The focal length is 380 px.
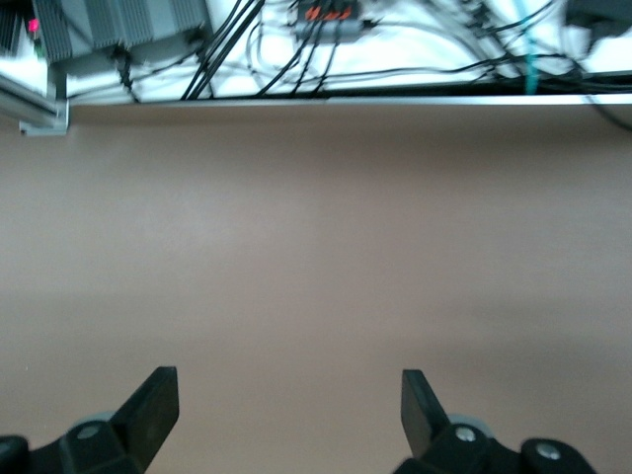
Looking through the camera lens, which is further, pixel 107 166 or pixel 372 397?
pixel 107 166

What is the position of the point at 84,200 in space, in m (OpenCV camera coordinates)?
(-0.361, -0.058, 0.584)

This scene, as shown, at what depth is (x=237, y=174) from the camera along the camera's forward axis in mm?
566

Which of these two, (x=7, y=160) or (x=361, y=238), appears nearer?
(x=361, y=238)

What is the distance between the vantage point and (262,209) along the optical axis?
560 millimetres

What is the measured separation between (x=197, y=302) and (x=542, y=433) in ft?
1.687

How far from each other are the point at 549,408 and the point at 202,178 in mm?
586

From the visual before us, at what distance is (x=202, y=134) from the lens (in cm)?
57.2

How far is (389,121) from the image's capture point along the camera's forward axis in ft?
1.803

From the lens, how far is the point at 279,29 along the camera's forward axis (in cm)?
56.0

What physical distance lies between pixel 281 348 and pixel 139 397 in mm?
438

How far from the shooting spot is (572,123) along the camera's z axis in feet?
1.732

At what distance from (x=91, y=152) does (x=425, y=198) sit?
1.673 ft

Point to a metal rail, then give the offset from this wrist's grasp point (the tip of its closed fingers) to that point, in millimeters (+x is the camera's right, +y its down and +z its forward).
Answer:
(326,98), offset (22, -266, 396)

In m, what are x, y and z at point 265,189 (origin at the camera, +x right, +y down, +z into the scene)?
(-0.078, -0.072, 0.561)

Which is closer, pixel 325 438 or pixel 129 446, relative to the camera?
pixel 129 446

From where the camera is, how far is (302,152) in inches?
21.99

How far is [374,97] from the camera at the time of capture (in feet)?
1.818
